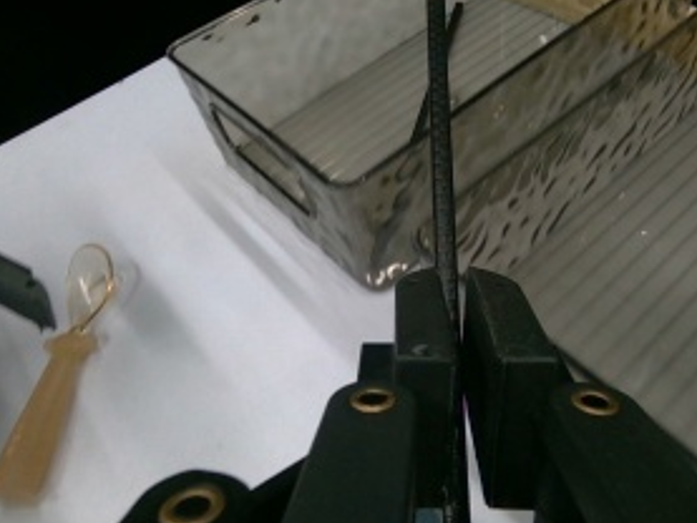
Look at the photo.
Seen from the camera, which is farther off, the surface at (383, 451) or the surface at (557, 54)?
the surface at (557, 54)
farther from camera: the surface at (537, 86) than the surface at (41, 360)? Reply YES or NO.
NO
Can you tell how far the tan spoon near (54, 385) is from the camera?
~261 millimetres
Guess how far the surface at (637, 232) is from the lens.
~255 millimetres
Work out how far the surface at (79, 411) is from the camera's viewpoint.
~263 millimetres
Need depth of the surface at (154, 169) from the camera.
~360 millimetres
